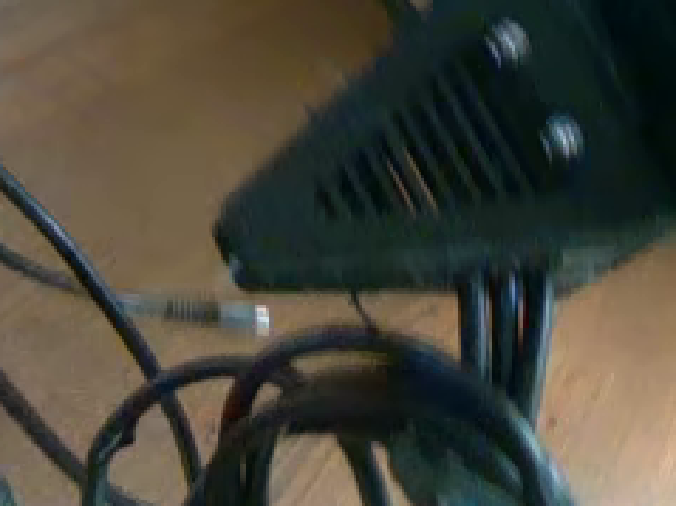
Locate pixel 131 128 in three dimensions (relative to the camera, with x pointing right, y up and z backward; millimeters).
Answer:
(-135, 84, -637)

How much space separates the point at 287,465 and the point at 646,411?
0.276 metres

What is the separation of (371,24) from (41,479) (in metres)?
0.569

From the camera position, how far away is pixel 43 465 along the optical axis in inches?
17.66

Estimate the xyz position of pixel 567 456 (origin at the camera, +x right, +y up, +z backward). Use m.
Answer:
(0.145, -0.128, -0.570)

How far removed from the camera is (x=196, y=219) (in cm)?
59.8

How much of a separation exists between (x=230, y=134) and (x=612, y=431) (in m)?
0.337

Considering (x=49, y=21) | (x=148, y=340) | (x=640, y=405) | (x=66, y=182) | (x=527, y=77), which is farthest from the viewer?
(x=49, y=21)

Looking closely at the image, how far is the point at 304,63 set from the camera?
0.781 metres

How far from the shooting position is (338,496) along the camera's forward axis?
49.1 centimetres

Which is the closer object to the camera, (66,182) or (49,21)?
(66,182)

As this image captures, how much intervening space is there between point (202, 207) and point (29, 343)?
15.5 centimetres

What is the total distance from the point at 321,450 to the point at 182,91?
306mm

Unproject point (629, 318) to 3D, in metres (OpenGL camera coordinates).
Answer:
(0.228, -0.051, -0.698)

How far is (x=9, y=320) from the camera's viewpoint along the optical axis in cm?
49.6

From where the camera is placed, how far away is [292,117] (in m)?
0.718

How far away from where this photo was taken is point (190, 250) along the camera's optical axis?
22.74 inches

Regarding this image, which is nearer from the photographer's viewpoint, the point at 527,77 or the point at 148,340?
the point at 527,77

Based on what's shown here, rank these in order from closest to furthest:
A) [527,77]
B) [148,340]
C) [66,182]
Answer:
[527,77] → [148,340] → [66,182]

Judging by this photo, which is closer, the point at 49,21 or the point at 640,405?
the point at 640,405

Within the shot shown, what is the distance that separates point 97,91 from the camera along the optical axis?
0.651 meters

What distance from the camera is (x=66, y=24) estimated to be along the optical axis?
692 millimetres

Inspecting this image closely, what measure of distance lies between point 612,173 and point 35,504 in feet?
1.179
